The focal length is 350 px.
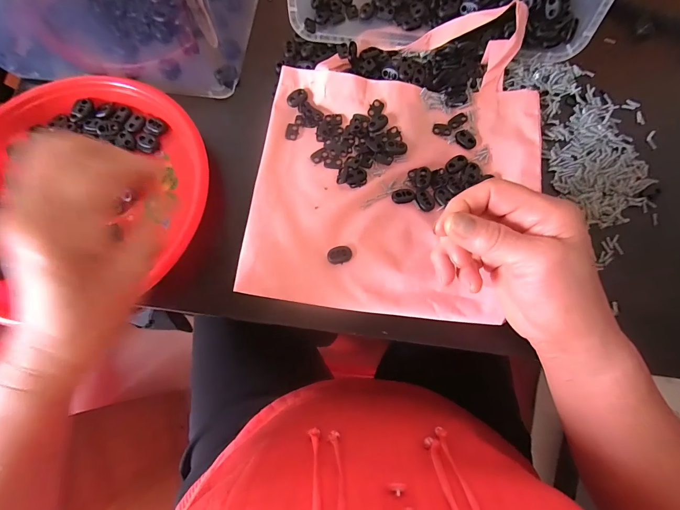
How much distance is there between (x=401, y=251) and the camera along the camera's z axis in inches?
12.57

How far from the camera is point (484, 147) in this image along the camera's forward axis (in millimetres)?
350

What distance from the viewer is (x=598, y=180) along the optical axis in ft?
1.094

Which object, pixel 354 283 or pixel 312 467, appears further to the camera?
pixel 354 283

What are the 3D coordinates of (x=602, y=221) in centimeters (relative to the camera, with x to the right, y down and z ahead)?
(24.6, -3.2, 32.4)

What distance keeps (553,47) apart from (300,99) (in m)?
0.276

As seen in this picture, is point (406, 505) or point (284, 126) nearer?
point (406, 505)

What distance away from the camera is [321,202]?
0.337 m

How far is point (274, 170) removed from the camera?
0.343 meters

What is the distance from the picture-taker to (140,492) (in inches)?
25.53

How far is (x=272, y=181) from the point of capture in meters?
0.339

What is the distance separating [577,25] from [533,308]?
0.323m

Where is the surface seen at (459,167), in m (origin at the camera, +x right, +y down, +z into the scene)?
(0.116, -0.085, 0.337)

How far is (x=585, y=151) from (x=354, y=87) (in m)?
0.240

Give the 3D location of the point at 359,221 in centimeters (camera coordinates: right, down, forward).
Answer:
(1.9, -3.2, 32.8)

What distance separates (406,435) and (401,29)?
41.1 centimetres

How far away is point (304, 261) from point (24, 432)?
0.703 ft

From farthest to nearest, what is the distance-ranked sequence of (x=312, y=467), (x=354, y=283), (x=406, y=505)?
1. (x=354, y=283)
2. (x=312, y=467)
3. (x=406, y=505)

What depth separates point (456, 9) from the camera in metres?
0.378

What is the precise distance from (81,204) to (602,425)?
0.366 meters

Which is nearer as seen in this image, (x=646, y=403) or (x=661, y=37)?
(x=646, y=403)

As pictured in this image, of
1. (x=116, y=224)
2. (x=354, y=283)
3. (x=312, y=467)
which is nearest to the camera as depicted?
(x=116, y=224)

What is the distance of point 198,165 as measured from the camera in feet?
1.063
